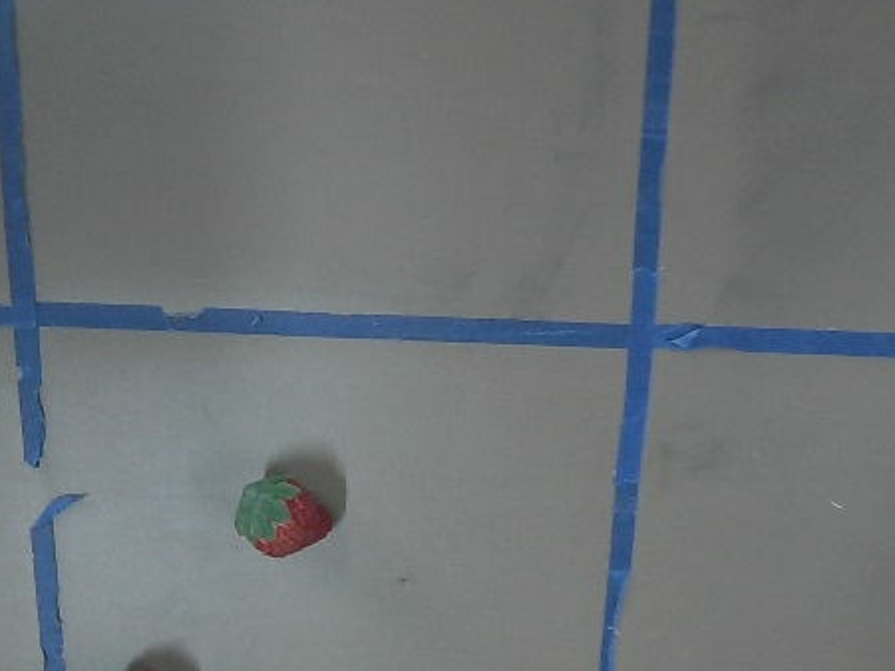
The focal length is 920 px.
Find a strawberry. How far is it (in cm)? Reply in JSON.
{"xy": [279, 516], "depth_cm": 35.6}
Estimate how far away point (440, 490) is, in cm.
38.6
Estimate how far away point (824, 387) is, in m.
0.377
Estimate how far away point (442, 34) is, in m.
0.341
